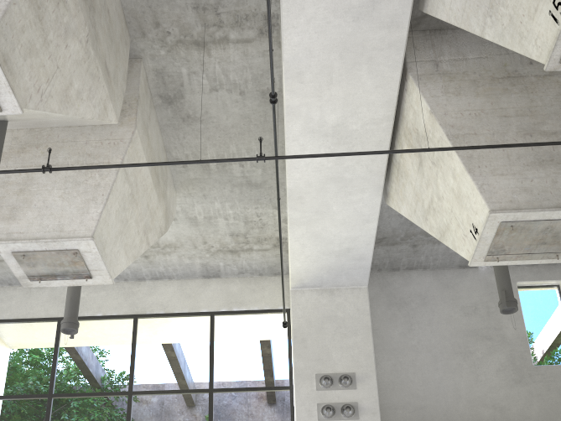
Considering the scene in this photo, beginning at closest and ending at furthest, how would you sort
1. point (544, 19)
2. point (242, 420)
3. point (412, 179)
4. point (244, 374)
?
1. point (544, 19)
2. point (412, 179)
3. point (242, 420)
4. point (244, 374)

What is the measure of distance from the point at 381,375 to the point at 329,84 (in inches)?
244

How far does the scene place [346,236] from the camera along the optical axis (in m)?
12.0

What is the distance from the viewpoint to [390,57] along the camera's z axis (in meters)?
8.85

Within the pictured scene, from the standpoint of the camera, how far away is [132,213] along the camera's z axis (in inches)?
368

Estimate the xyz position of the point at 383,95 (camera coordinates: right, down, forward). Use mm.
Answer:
(1268, -1403, 9358)

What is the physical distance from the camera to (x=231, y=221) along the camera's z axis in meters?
12.9

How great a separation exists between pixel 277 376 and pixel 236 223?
172 feet

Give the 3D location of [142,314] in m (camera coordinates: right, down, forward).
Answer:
(-2.66, 2.00, 14.06)

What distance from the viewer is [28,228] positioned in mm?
8273

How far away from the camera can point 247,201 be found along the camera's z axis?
1240 cm

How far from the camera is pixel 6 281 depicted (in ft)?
47.1

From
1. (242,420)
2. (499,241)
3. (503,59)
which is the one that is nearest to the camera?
(499,241)

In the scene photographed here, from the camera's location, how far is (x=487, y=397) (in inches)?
509

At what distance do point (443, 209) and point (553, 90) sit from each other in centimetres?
183

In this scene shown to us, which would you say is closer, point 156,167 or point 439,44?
point 439,44

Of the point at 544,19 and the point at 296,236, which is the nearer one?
the point at 544,19

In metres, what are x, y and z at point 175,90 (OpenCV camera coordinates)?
(-1.43, -1.61, 10.24)

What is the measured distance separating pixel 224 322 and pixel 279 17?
20.9 meters

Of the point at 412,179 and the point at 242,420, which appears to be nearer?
the point at 412,179

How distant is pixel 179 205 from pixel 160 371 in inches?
2059

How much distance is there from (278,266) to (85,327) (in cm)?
1534

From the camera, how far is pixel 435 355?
44.0 feet
